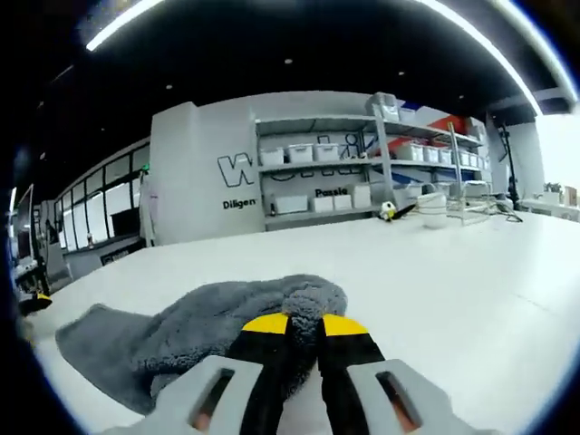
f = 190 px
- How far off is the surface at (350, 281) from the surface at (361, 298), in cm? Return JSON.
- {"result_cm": 6.2}
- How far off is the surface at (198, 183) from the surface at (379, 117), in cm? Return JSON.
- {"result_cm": 253.2}
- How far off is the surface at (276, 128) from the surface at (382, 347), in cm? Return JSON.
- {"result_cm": 239.9}
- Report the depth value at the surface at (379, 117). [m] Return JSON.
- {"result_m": 1.910}
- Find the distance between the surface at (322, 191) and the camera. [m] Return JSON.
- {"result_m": 2.625}
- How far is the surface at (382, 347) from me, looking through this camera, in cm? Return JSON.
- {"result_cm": 15.7}
